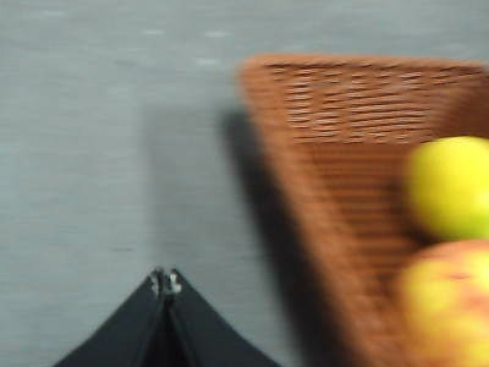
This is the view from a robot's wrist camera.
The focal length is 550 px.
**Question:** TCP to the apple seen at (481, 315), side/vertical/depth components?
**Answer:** 0.122 m right; 0.055 m down; 0.069 m forward

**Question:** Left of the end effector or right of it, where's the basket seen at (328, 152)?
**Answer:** right

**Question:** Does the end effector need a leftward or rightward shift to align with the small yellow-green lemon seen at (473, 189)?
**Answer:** right

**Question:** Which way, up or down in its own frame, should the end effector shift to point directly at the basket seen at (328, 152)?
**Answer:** down

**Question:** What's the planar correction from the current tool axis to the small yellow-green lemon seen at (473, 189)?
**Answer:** 0.152 m right; 0.031 m down

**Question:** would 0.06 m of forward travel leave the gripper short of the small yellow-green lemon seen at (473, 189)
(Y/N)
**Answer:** Y

